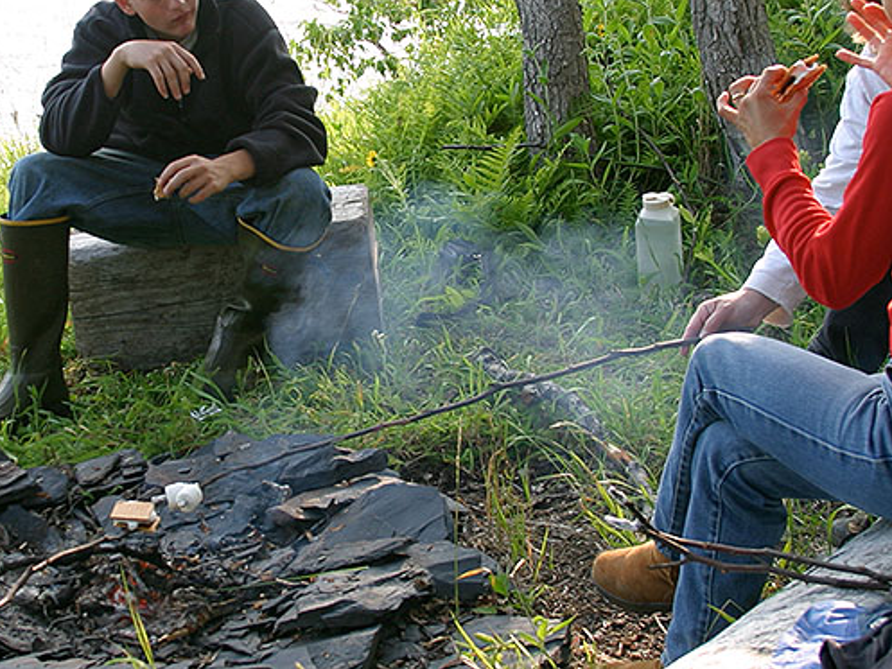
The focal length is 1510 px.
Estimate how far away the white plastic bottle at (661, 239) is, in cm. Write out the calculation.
Endpoints: (656, 192), (661, 288)
True size ≈ 33.5 cm
Apparent size = √((661 - 656)² + (288 - 192)²) = 96 px
Depth = focal length × true size / apparent size = 1510 × 33.5 / 96 = 526.9 cm
